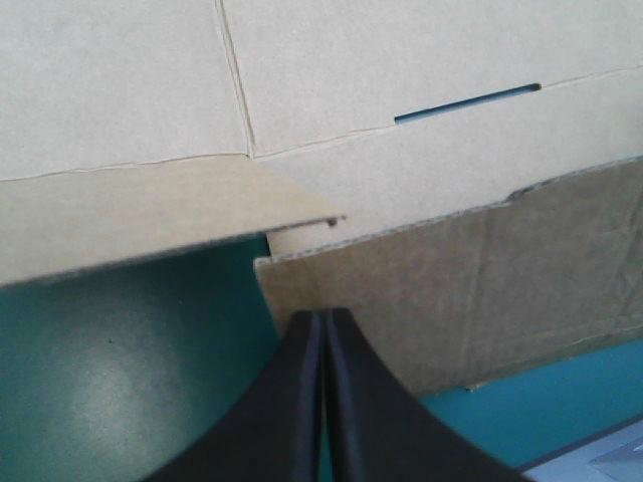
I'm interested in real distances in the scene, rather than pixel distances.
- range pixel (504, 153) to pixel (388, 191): 4.5 cm.
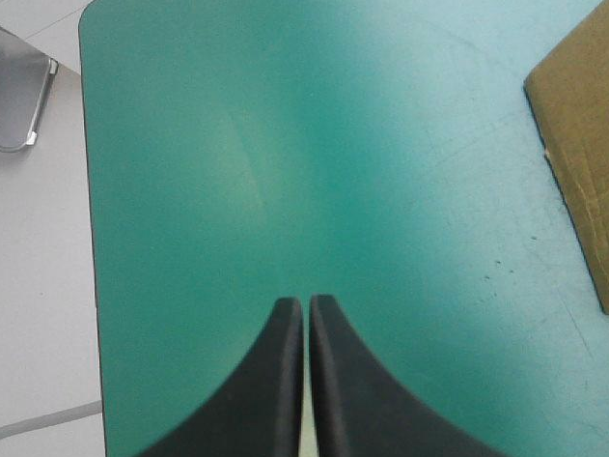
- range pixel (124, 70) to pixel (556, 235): 46.4 cm.
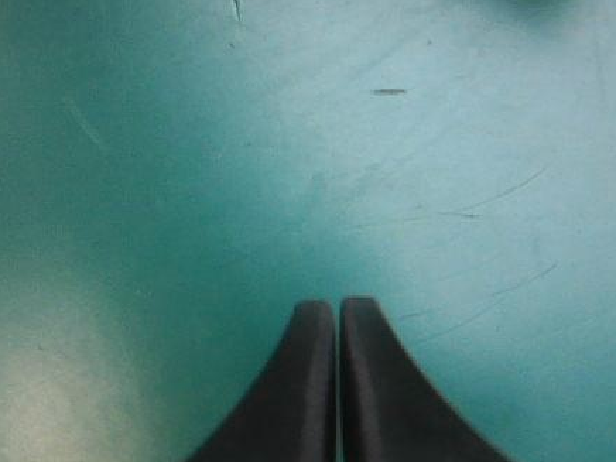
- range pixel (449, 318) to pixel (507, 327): 1.4 cm.
